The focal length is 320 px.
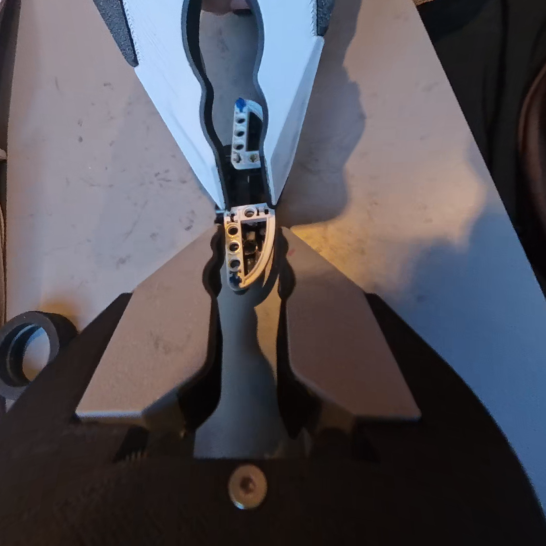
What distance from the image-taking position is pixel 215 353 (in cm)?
7.7

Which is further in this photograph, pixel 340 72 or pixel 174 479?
pixel 340 72

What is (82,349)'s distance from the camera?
7.5 centimetres

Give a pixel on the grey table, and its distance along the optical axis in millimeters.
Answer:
(99, 133), 196 millimeters

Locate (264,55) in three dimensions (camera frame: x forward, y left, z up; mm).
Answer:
(112, 4, 77)

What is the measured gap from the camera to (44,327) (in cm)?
15.5

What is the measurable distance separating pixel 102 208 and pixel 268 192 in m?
0.108

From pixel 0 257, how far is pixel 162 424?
18.8 centimetres

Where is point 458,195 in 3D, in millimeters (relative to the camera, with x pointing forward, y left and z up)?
(153, -83, 36)

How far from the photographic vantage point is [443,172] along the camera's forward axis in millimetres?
156

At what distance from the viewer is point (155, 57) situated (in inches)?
4.44

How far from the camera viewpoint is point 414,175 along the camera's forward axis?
15.8 centimetres

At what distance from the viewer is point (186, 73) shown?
0.115 meters

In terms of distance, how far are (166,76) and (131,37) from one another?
0.67 inches

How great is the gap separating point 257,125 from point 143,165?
7.2cm

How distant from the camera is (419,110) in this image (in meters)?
0.165
